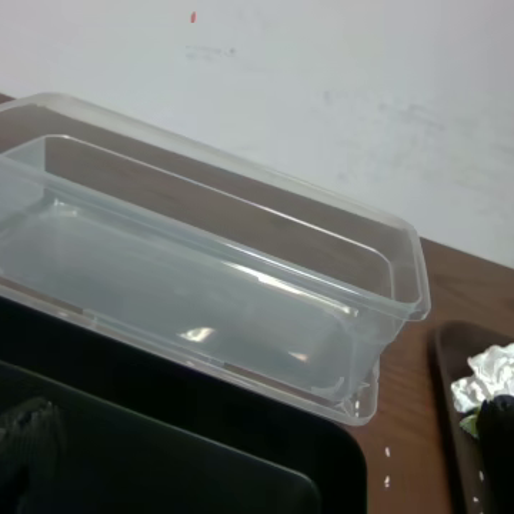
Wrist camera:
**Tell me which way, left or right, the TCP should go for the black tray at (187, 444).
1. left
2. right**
1

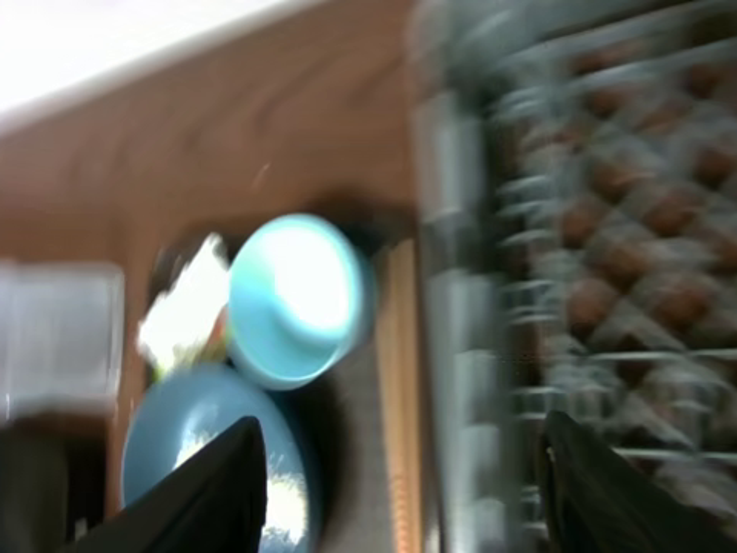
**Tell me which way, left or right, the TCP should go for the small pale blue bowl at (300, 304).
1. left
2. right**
1

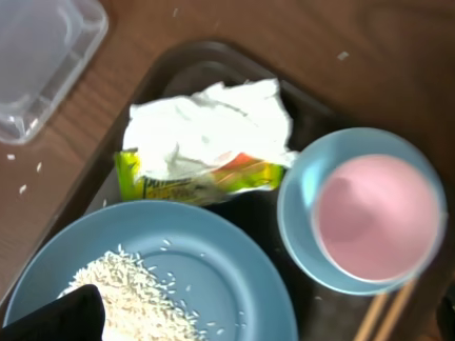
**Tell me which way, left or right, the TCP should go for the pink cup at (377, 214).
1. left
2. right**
2

